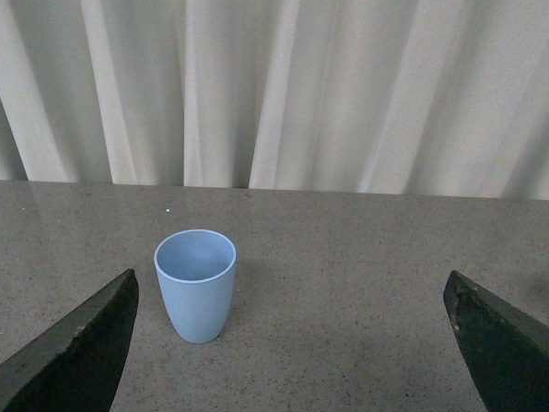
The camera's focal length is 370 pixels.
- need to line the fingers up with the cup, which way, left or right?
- The answer is left.
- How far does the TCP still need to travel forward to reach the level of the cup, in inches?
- I'd say 9.5 in.
